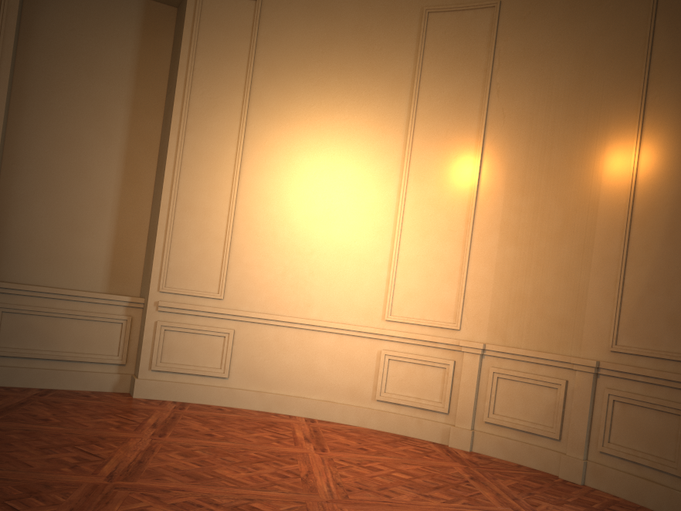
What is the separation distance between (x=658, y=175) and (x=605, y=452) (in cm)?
194

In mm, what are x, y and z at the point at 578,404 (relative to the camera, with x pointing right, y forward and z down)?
(1721, 4812, 1078)

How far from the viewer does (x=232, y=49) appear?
21.3 ft

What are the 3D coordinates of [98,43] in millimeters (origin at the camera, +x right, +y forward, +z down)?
(-2240, 6625, -1958)

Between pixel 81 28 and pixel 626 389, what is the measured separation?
18.5 ft

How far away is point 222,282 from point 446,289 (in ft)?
6.72

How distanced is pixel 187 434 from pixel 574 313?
117 inches

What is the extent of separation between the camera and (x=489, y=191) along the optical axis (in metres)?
5.72

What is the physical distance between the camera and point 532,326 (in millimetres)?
5281

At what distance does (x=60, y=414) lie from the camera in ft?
16.7

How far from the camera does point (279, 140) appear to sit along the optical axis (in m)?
6.44

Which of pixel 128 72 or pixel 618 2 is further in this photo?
pixel 128 72

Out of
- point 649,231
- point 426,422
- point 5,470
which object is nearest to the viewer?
point 5,470

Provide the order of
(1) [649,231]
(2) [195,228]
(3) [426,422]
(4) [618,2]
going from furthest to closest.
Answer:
(2) [195,228], (3) [426,422], (4) [618,2], (1) [649,231]

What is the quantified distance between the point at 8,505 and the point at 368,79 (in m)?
4.62

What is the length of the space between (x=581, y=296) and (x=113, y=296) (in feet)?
13.4

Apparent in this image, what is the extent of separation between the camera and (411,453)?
5103 mm

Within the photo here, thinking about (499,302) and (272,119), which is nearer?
(499,302)

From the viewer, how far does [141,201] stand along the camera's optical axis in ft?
22.2

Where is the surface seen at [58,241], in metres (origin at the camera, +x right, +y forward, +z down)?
(-2.58, 6.45, -0.12)

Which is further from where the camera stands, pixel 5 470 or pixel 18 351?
pixel 18 351

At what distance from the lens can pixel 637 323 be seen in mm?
4570

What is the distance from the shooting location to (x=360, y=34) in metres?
6.42
